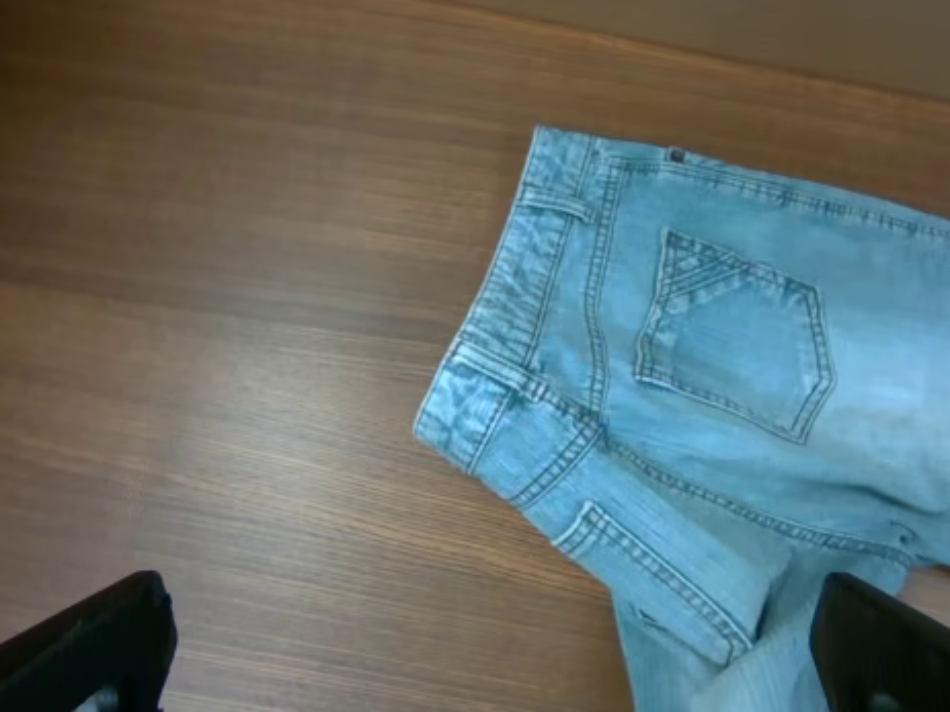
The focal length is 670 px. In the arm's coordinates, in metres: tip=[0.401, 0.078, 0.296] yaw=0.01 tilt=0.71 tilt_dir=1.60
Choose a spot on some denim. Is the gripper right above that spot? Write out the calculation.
Denim: at (786, 386)
Going straight down, the gripper lands at: (500, 559)
Error right in the picture ≈ 0.178 m
Error up in the picture ≈ 0.106 m
Picture right, in the arm's axes = (cos(yaw), sin(yaw)) = (cos(0.01), sin(0.01)) = (1.000, 0.010)
Picture up, in the arm's axes = (-sin(yaw), cos(yaw)) = (-0.010, 1.000)
Move = error right · picture right + error up · picture up = 0.178 · (1.000, 0.010) + 0.106 · (-0.010, 1.000) = (0.177, 0.108) m
Goal = tip + move = (0.401, 0.078) + (0.177, 0.108) = (0.578, 0.186) m
Length of the move = √(0.177² + 0.108²) = 0.207 m
Lined up (within 0.02 m)? 0.207 ≥ 0.02, so no
